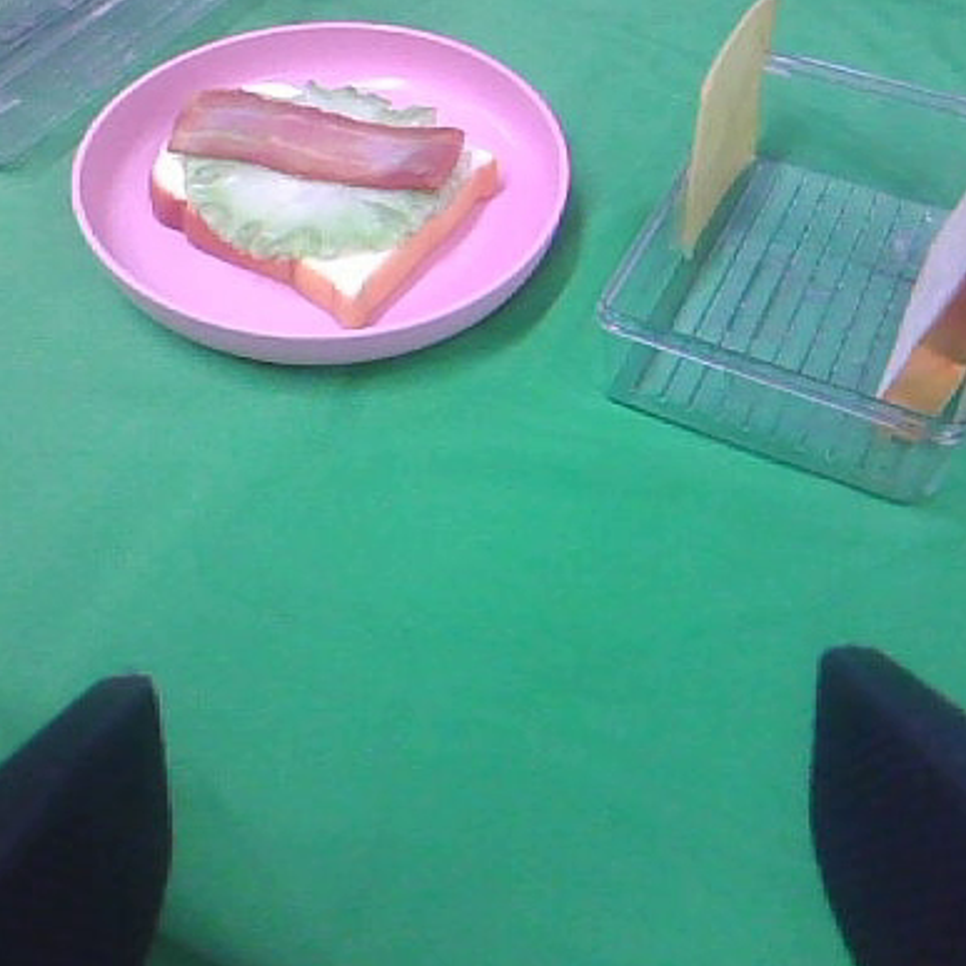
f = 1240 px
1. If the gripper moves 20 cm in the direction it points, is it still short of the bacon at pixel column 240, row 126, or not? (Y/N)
Y
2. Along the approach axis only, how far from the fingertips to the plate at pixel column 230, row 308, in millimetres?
380 mm
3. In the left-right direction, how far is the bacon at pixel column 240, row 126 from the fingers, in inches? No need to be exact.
3 in left
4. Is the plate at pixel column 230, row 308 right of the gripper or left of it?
left
